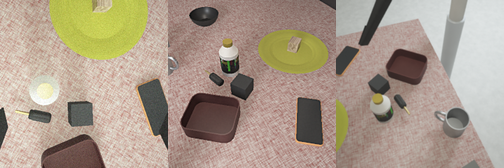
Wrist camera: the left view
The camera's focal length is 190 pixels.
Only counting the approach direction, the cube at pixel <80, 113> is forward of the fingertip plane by 0.23 m.
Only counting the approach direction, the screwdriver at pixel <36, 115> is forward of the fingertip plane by 0.23 m.
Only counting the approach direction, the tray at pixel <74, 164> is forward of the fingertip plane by 0.19 m.
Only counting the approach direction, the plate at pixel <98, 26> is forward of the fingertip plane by 0.40 m.
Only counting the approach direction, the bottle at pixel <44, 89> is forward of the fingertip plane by 0.19 m.
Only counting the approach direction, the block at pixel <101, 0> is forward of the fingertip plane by 0.40 m.
